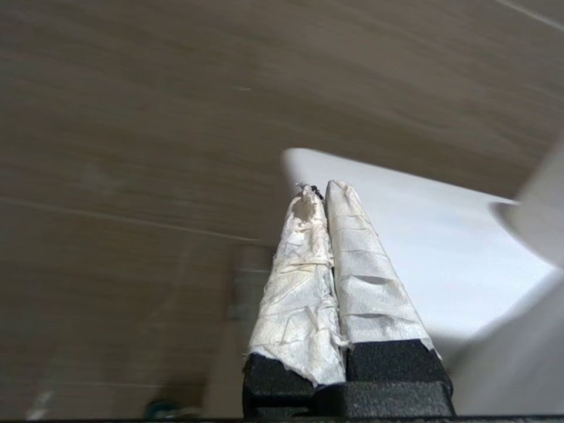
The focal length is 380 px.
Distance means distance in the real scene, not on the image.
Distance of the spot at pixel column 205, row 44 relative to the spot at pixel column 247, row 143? 10.1 centimetres
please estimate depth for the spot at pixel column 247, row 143 39.5 centimetres
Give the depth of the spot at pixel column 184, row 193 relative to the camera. 41.9 centimetres
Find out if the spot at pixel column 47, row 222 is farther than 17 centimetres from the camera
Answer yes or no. Yes
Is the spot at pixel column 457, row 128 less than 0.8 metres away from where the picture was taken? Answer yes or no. Yes
